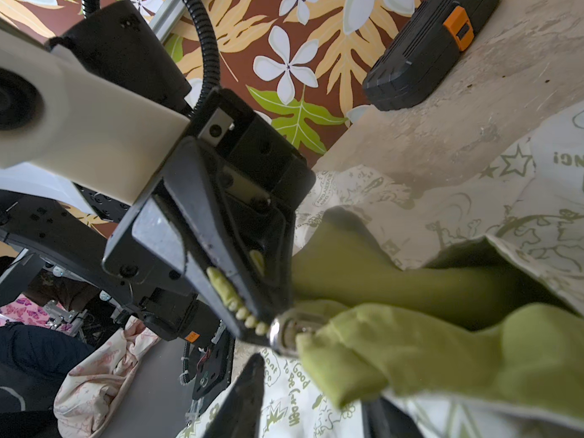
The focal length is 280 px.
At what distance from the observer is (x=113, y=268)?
0.14m

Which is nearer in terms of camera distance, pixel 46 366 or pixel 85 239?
pixel 85 239

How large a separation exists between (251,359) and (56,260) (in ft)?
1.38

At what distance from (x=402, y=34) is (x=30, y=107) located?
580mm

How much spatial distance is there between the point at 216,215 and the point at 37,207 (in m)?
0.40

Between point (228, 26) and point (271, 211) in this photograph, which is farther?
point (228, 26)

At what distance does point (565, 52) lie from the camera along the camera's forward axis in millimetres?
283

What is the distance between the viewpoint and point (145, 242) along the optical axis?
12.4 cm

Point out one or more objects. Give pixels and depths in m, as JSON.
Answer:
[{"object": "silver slider", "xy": [287, 330], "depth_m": 0.084}]

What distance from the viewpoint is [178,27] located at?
572 millimetres

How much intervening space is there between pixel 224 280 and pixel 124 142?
0.269ft

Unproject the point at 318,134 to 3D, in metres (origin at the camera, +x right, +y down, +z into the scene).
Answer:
(0.067, -0.197, 0.699)

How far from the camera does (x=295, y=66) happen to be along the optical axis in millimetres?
626

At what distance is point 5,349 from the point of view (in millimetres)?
1088

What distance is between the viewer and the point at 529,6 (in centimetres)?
37.3

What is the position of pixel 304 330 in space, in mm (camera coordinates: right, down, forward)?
(4, 30, 83)

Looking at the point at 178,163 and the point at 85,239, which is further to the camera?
the point at 85,239

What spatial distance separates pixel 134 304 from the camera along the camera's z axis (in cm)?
42.5
